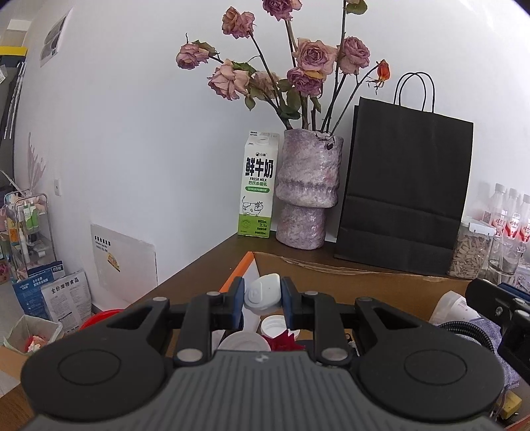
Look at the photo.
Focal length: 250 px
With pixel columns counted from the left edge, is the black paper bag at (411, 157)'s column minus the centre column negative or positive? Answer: Positive.
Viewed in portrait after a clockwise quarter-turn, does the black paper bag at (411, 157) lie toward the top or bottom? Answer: Bottom.
